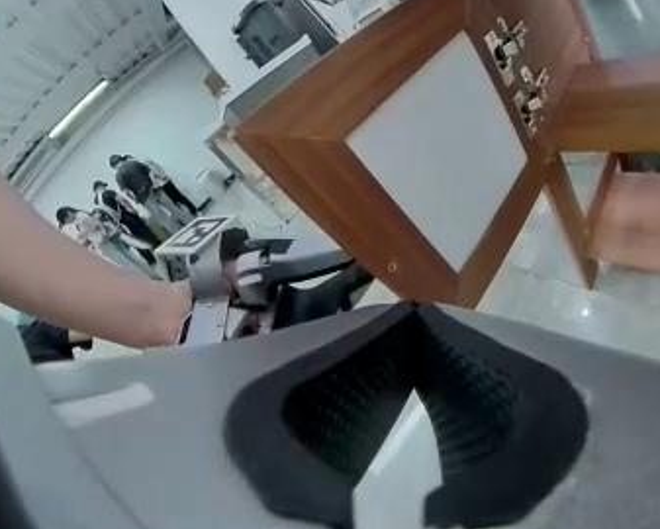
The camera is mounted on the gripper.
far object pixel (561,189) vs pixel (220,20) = pixel (220,20)
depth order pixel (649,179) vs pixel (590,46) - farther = pixel (649,179)
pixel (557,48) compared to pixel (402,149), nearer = pixel (402,149)
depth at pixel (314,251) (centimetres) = 24.7
